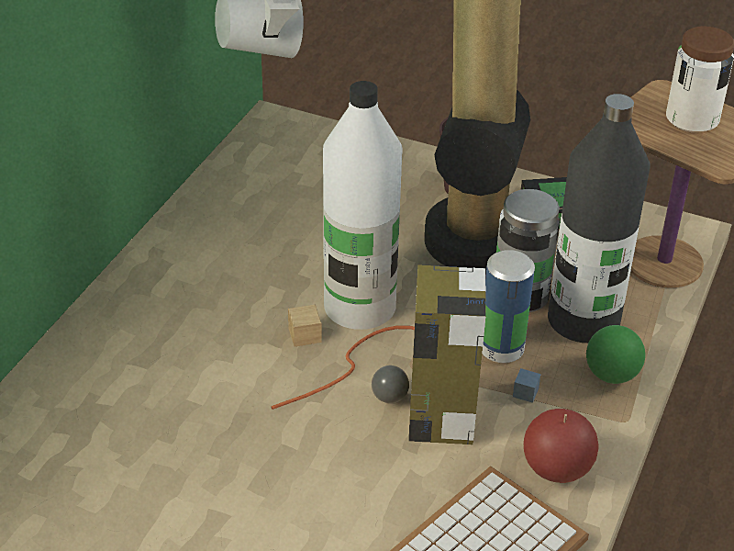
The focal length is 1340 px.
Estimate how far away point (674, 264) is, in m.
1.693
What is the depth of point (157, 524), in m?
1.377
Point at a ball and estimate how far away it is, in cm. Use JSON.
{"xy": [390, 384], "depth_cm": 148.5}
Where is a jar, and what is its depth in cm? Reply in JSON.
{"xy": [700, 79], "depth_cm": 150.9}
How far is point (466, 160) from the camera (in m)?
1.587
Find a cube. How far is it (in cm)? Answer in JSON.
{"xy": [526, 385], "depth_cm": 150.5}
